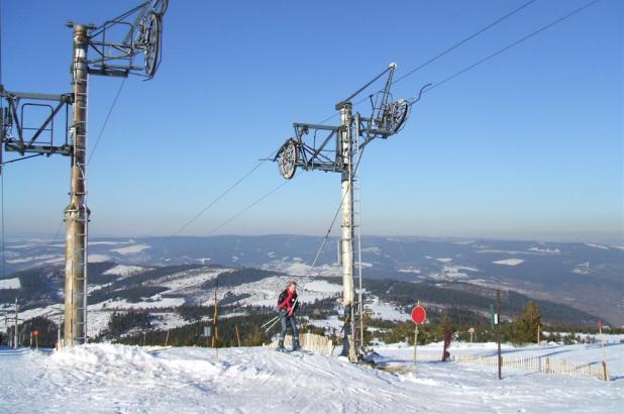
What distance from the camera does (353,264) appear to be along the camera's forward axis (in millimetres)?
20891

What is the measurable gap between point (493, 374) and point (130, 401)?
1416cm

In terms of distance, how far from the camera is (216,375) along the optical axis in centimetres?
1452

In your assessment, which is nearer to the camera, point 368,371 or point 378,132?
point 368,371

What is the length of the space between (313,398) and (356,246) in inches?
338

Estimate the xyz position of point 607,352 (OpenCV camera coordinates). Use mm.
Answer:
(18156, 8969, 35438)

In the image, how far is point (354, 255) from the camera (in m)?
21.1

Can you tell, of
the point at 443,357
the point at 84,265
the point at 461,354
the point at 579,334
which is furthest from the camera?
the point at 579,334

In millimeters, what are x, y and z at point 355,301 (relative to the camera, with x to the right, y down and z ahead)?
(1614, 3470, 21188)

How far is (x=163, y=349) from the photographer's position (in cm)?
1738

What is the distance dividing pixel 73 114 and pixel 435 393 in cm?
1428

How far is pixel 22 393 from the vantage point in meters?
11.6

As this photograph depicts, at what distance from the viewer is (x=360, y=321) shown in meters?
20.7

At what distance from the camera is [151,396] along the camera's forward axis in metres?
12.0

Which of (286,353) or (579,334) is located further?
(579,334)

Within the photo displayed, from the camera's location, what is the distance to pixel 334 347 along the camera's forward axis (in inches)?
862

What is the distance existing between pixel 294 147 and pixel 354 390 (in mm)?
10807

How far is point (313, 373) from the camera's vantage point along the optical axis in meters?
15.8

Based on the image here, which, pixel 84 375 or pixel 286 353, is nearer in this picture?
pixel 84 375

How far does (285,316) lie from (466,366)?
9073 millimetres

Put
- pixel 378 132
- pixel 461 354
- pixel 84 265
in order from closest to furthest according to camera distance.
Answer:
1. pixel 84 265
2. pixel 378 132
3. pixel 461 354

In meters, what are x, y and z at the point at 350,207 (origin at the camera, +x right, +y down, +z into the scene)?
(1.41, 0.02, 20.95)

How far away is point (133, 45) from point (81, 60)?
1799 millimetres
